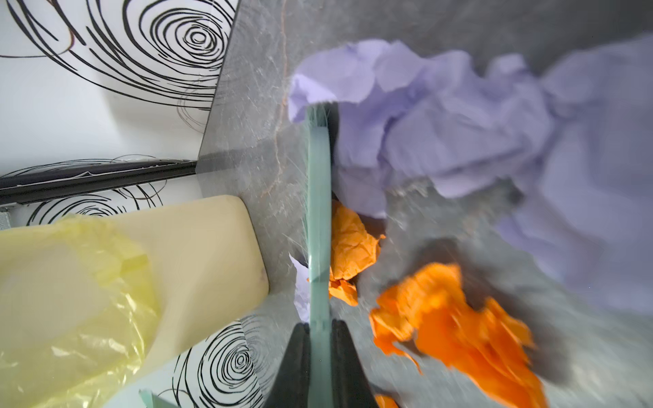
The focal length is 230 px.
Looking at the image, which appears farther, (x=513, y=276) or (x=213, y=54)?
(x=213, y=54)

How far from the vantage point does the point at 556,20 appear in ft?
0.248

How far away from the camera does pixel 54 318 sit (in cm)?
21.4

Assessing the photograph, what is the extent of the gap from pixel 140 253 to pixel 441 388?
31.4cm

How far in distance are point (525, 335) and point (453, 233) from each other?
49mm

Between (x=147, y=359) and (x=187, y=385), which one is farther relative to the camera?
(x=187, y=385)

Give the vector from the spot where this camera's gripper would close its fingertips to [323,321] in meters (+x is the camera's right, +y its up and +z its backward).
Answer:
(0.003, 0.010, 0.010)

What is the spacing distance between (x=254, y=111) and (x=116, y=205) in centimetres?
57.6

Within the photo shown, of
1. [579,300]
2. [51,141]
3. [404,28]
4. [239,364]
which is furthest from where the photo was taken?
[239,364]

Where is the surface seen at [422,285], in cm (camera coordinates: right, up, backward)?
(5.8, -4.3, -12.8)

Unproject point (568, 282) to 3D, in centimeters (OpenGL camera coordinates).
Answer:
(9.7, -2.9, -8.8)

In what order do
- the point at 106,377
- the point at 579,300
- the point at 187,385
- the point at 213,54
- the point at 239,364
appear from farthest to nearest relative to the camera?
the point at 239,364 > the point at 187,385 > the point at 213,54 > the point at 106,377 > the point at 579,300

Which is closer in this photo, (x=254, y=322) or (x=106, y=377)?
(x=106, y=377)

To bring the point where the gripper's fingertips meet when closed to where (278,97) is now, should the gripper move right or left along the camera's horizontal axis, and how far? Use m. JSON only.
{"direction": "left", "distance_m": 0.038}

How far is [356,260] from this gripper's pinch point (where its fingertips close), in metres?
0.075

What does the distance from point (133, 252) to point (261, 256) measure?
0.523 feet

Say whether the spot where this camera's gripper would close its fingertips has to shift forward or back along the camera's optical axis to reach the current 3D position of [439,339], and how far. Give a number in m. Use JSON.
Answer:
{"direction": "forward", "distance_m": 0.025}

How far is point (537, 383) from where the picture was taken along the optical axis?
9.7 cm

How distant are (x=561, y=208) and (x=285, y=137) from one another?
0.197 meters

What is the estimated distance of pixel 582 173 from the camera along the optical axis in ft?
0.260

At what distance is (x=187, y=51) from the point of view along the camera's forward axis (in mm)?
335

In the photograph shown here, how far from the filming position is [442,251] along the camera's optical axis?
12.6 centimetres

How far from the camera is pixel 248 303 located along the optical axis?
0.347 m

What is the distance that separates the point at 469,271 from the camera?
117 mm

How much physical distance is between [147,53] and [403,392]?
47.5cm

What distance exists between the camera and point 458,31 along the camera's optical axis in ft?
0.317

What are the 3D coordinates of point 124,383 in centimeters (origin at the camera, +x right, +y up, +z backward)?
(-21.3, -18.4, -24.8)
